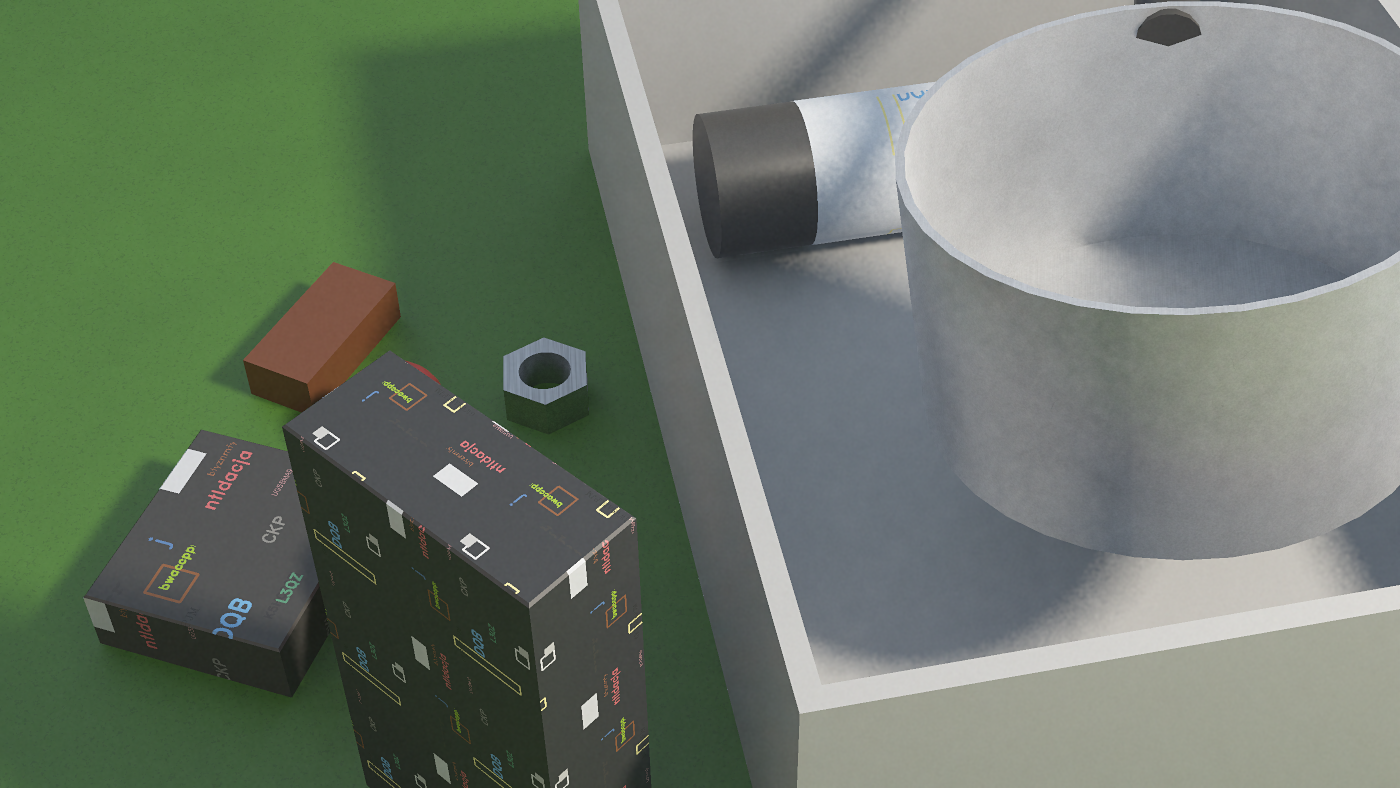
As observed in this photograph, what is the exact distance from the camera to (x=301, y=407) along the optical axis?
0.787 meters

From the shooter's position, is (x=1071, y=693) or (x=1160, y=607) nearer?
(x=1071, y=693)

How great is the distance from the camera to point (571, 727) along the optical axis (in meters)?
0.548

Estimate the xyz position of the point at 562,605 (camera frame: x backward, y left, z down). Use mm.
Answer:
(-512, 35, 54)

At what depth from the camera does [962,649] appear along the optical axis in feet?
2.300

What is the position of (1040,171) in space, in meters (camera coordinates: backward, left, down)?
(-0.699, -0.118, -0.077)

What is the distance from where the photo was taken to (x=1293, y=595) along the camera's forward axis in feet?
2.348

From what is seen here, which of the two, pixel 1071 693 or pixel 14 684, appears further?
pixel 14 684

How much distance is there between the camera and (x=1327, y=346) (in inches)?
21.80

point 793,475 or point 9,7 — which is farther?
point 9,7

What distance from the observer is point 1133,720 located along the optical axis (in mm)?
577

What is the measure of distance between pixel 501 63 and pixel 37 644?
0.368 meters

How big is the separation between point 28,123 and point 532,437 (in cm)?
31.4

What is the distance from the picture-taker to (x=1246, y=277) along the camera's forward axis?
0.697 meters

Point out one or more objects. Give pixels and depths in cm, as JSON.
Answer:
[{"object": "box", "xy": [470, 594], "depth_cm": 52.0}]

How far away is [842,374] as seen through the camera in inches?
31.34

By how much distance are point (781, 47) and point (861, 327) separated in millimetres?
140

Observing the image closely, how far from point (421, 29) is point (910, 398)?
0.333 m
